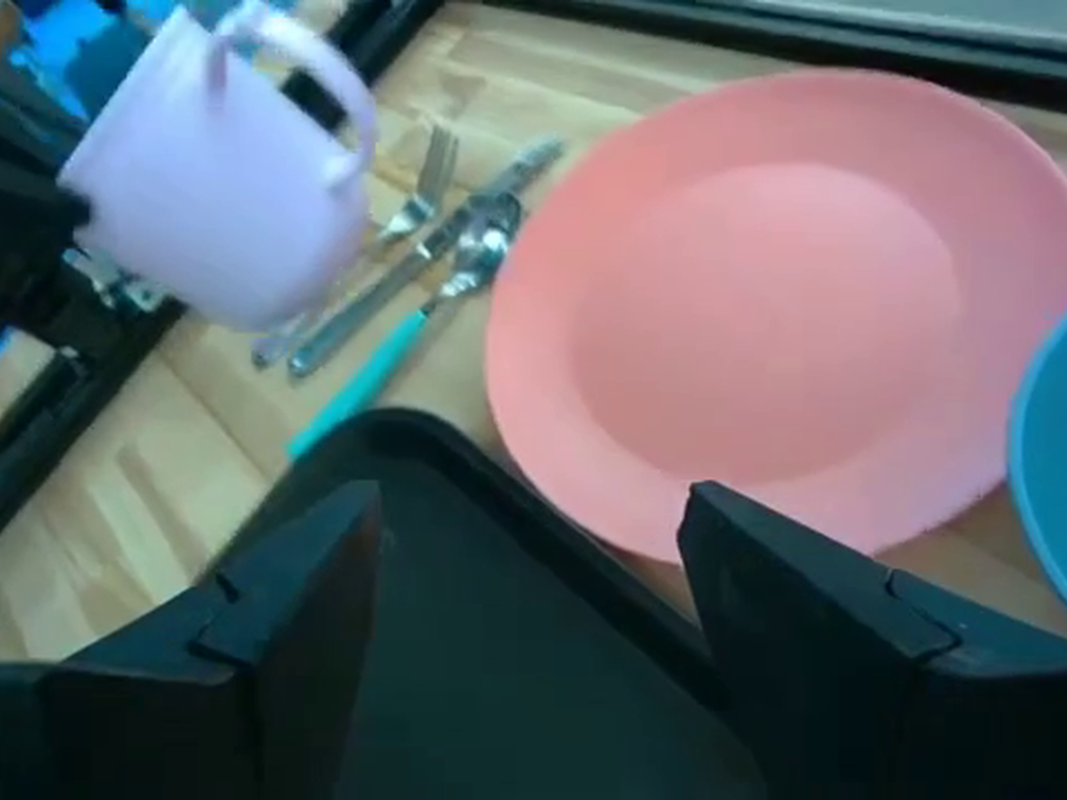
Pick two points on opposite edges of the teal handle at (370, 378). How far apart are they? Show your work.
Actual span ≈ 10.4 cm
Endpoints: (301, 455), (427, 317)
Span in the image = sqrt((427 - 301)^2 + (455 - 317)^2) = 187 px
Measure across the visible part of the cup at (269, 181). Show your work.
Actual span ≈ 9.0 cm
Endpoints: (119, 91), (361, 236)
Span in the image = sqrt((361 - 119)^2 + (236 - 91)^2) = 282 px
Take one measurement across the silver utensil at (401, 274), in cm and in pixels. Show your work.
Actual span ≈ 21.5 cm
Endpoints: (290, 372), (557, 140)
Span in the image = sqrt((557 - 290)^2 + (372 - 140)^2) = 354 px
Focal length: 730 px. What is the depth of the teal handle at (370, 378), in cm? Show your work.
Depth = focal length * actual span / span in the image = 730 * 10.4 / 187 = 40.6 cm
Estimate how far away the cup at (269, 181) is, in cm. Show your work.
Depth = focal length * actual span / span in the image = 730 * 9.0 / 282 = 23.3 cm
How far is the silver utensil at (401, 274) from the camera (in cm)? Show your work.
Depth = focal length * actual span / span in the image = 730 * 21.5 / 354 = 44.3 cm
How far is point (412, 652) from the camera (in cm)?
33.0
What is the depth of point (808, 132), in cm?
35.7
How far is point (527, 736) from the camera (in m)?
0.290
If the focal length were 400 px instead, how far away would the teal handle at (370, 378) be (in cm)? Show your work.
Depth = focal length * actual span / span in the image = 400 * 10.4 / 187 = 22.2 cm
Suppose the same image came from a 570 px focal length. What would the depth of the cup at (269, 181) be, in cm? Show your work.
Depth = focal length * actual span / span in the image = 570 * 9.0 / 282 = 18.2 cm
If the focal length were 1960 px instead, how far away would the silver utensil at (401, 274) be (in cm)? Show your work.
Depth = focal length * actual span / span in the image = 1960 * 21.5 / 354 = 119.0 cm
